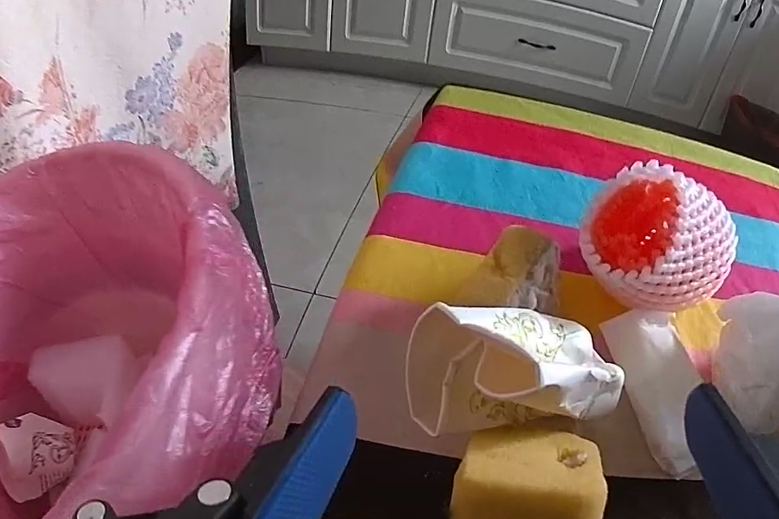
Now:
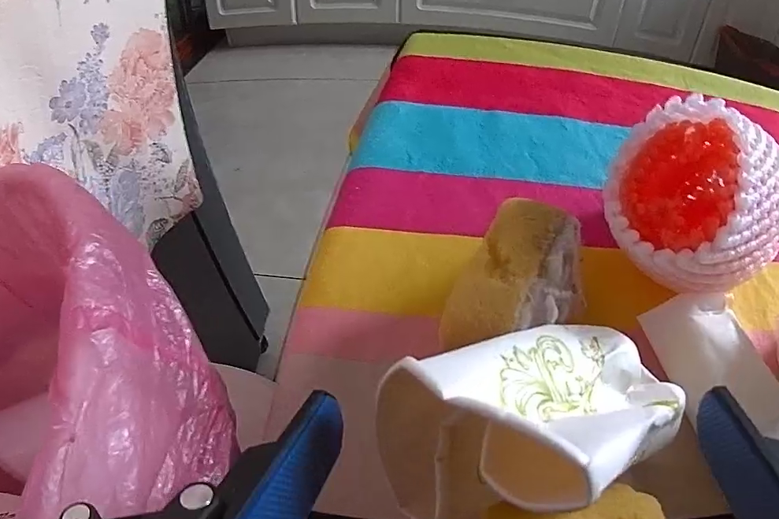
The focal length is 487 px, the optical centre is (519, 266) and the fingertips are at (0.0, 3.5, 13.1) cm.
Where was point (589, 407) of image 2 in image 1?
[551, 363]
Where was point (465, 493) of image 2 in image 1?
[458, 416]
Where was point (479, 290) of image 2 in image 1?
[483, 282]
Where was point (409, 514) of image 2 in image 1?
[419, 422]
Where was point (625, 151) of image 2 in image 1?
[598, 198]
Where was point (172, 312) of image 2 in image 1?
[257, 274]
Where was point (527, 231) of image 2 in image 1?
[521, 249]
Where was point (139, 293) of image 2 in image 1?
[241, 254]
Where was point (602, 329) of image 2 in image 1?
[568, 321]
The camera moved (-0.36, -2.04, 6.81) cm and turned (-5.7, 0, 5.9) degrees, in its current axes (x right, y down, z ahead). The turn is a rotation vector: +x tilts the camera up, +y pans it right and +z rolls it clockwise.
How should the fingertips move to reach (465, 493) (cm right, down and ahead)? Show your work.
Same point in image 1: (458, 416)
Lens distortion: too large to triangulate
Depth ~ 11.3 cm
Right of the camera ~ -1.3 cm
Down from the camera ~ 5.7 cm
From the fingertips = (right, down, depth) - fingertips = (-1.3, 5.7, 11.3) - (0.0, 3.5, 13.1) = (-1.3, 2.2, -1.8) cm
If I closed now, would that point be between the fingertips? maybe
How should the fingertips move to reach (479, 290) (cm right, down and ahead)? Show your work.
Same point in image 1: (483, 282)
Lens distortion: small
Without the rotation = (483, 282) rotated by (5.7, 0, -5.9) degrees = (482, 237)
Disparity in y = 237 - 290 = -53 px
Pixels from centre = 237 - 266 = -29 px
Depth = (focal length * move down - pixels from centre * move ahead) / disparity = (487 * (-2.04) - (-29) * 6.81) / (-53) = (-993.48 - (-197.49)) / (-53) = -795.99 / (-53) = 15.0 cm
Right of the camera = (x - centre x) * depth / focal length = (479 - 519) * 15.0 / 487 = -1.2 cm
Down from the camera = (y - centre y) * depth / focal length = (290 - 266) * 15.0 / 487 = 0.7 cm
From the fingertips = (right, down, depth) - fingertips = (-1.2, 0.7, 15.0) - (0.0, 3.5, 13.1) = (-1.2, -2.8, 1.9) cm
If I closed now, would that point be between the fingertips? no
